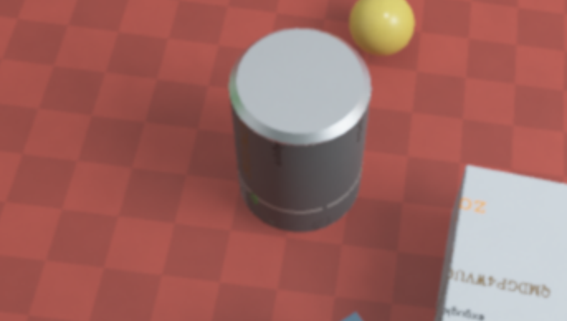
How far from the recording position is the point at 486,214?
0.52 metres

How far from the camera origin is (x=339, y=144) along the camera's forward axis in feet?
1.64

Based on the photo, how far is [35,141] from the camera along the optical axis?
617mm

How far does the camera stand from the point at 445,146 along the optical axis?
0.61 m

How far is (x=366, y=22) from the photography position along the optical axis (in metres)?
0.62

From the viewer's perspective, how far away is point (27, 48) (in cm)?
65.3

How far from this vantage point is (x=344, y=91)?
19.70 inches
